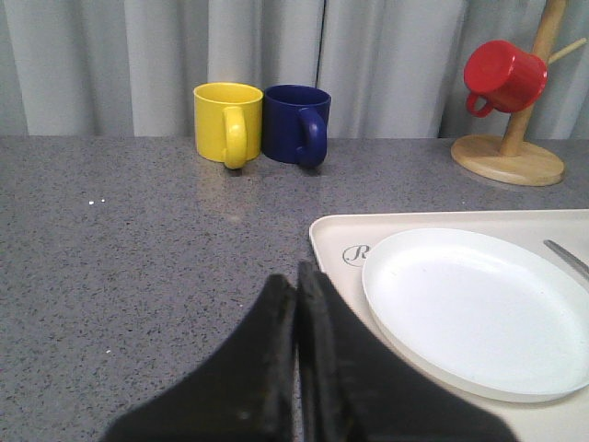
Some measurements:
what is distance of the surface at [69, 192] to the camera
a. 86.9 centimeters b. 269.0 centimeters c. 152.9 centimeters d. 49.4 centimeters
d. 49.4 centimeters
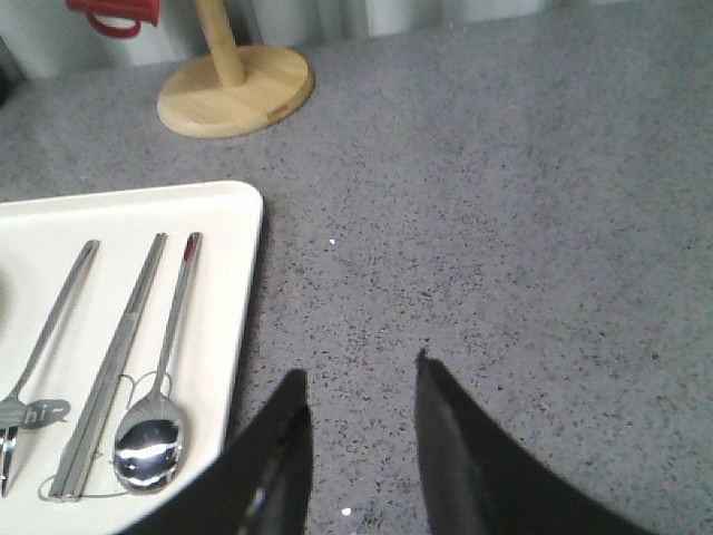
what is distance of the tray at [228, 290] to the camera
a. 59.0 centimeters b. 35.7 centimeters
b. 35.7 centimeters
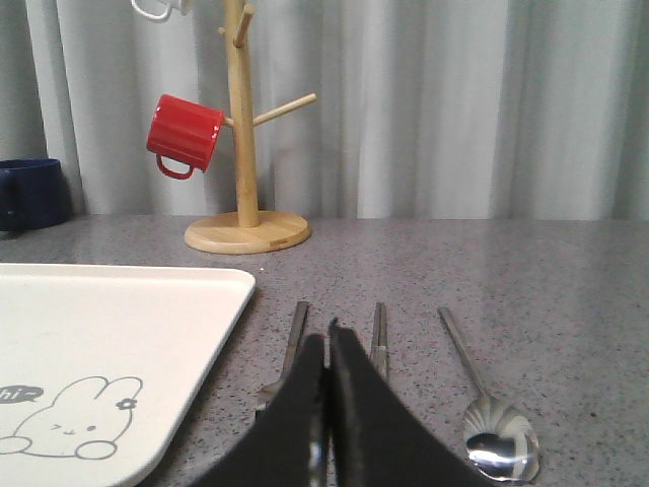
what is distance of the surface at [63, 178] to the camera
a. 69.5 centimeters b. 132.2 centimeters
a. 69.5 centimeters
